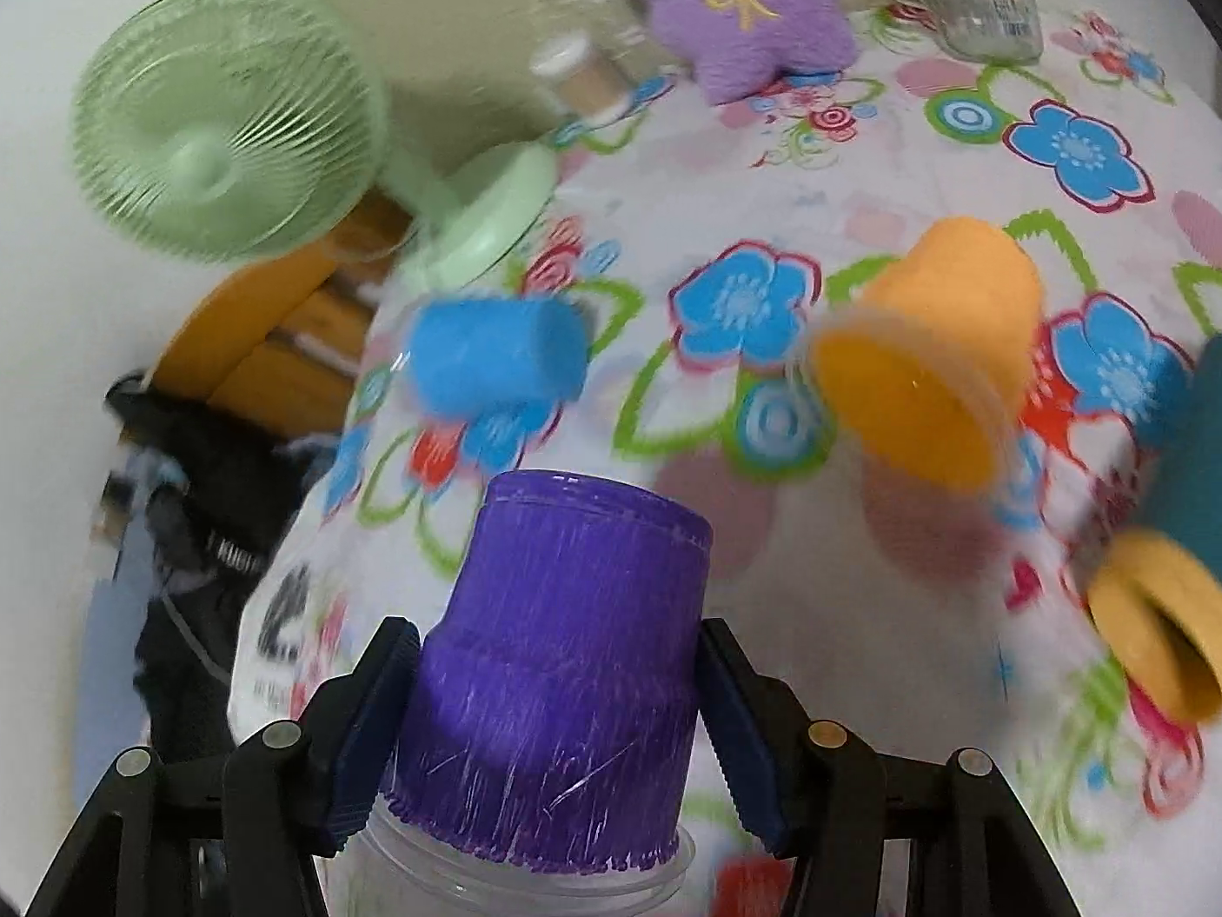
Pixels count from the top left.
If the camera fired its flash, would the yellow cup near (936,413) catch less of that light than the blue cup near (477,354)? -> No
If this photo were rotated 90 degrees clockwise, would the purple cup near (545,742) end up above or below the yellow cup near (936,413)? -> Above
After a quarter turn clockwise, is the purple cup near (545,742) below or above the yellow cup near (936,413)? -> Above
